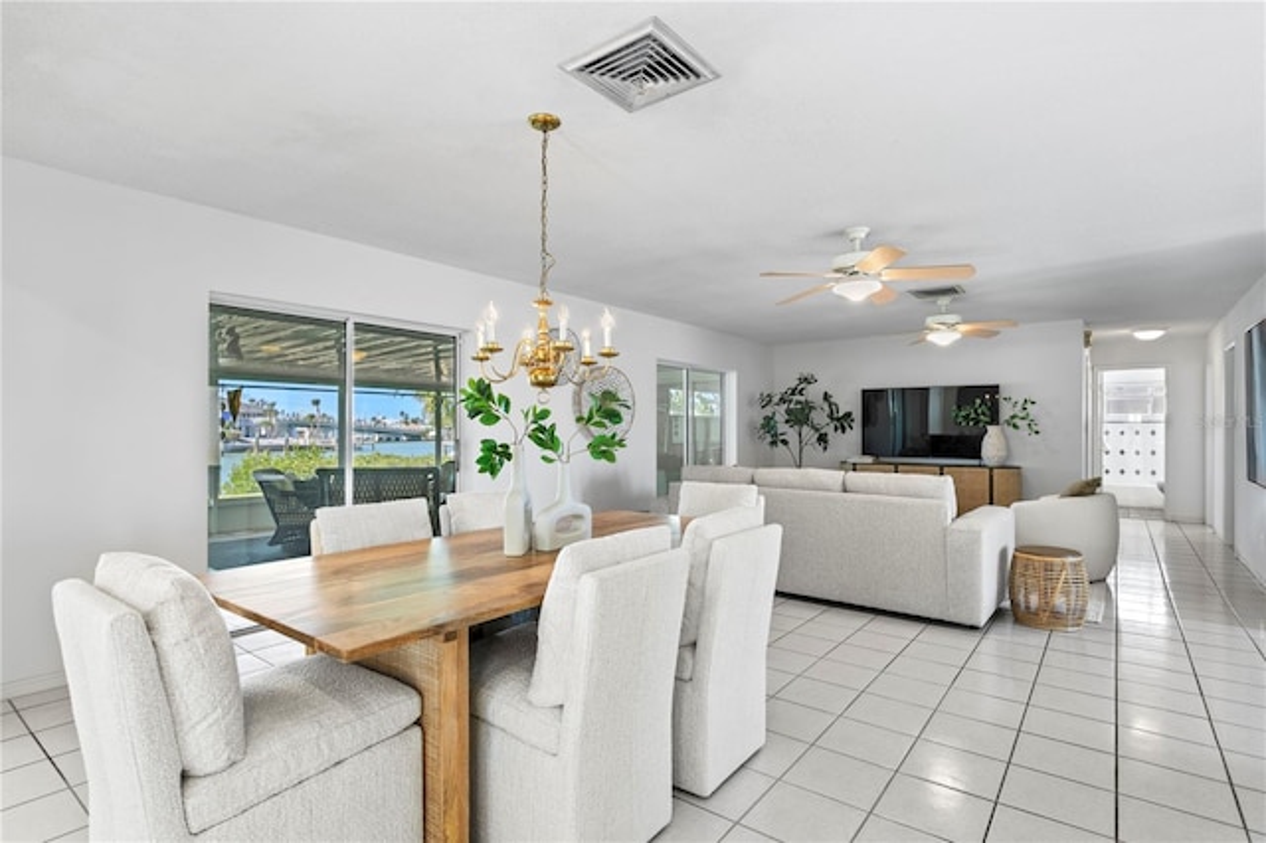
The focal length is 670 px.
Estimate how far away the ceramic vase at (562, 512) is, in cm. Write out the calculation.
Endpoints: (561, 461), (561, 549)
True size ≈ 35.9 cm
Size in pixels = 549 − 461 = 88 px
Distance from the camera = focal length × true size / size in pixels = 670 × 35.9 / 88 = 273.3 cm
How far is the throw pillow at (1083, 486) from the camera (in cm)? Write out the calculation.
Endpoints: (1059, 495), (1102, 487)
True size ≈ 32.1 cm
Size in pixels = √((1102 − 1059)² + (495 − 487)²) = 44 px
Distance from the camera = focal length × true size / size in pixels = 670 × 32.1 / 44 = 488.8 cm
